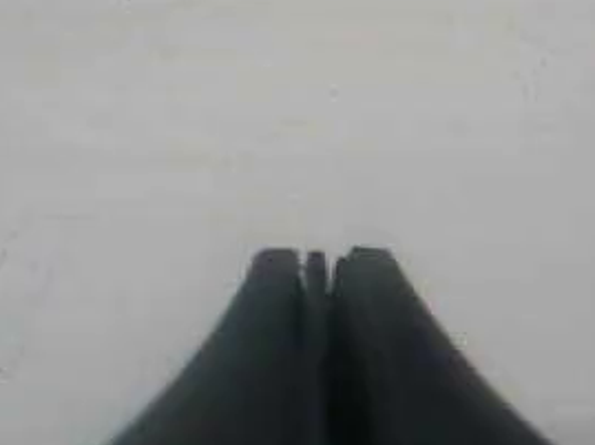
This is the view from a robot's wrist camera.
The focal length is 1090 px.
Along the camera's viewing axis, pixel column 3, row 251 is 0.417m out.
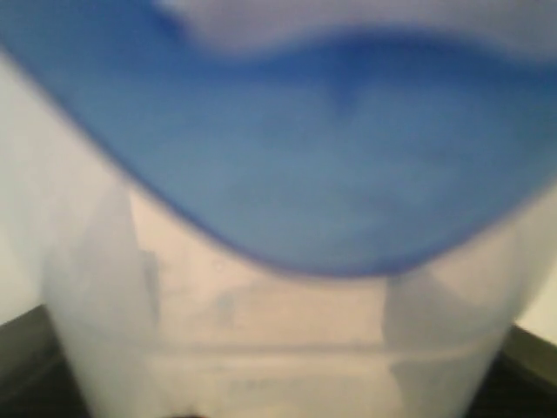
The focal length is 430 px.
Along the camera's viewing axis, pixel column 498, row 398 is 0.076m out.
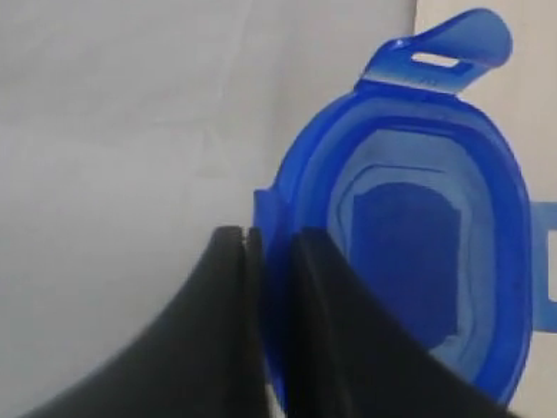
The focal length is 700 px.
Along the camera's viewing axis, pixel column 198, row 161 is 0.563m out.
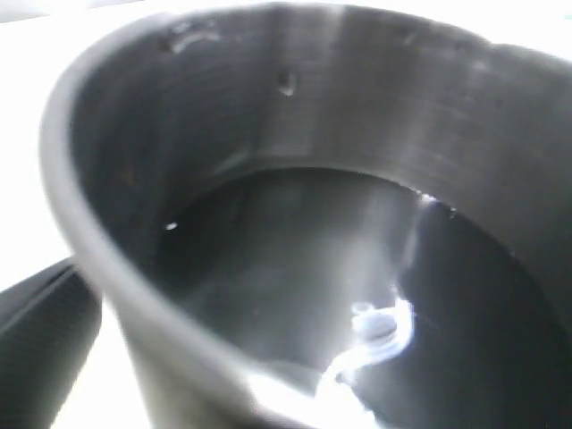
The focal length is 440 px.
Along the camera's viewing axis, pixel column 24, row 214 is 0.224m out.
